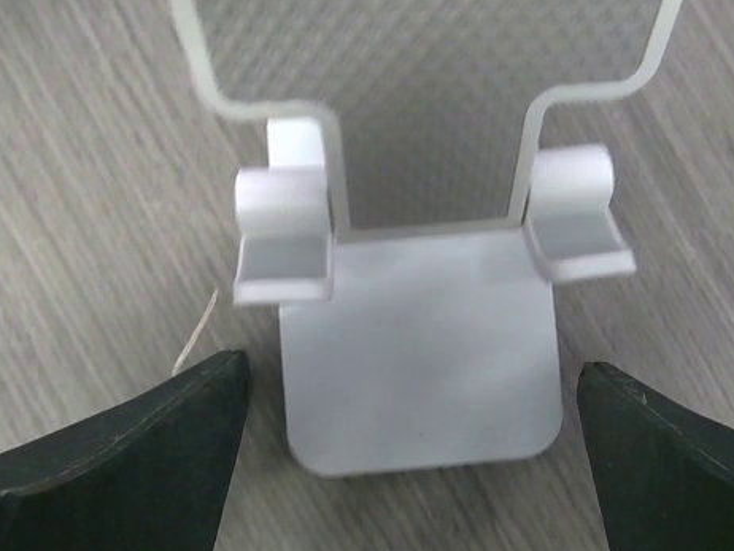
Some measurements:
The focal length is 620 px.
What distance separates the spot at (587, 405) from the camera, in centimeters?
Roughly 14.0 centimeters

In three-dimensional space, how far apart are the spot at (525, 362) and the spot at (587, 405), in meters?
Roughly 0.019 meters

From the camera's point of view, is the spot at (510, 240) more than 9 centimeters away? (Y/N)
Y

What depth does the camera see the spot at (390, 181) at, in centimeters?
Roughly 10.0 centimeters

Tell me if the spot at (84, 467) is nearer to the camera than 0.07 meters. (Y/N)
N

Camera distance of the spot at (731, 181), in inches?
Roughly 6.2 inches

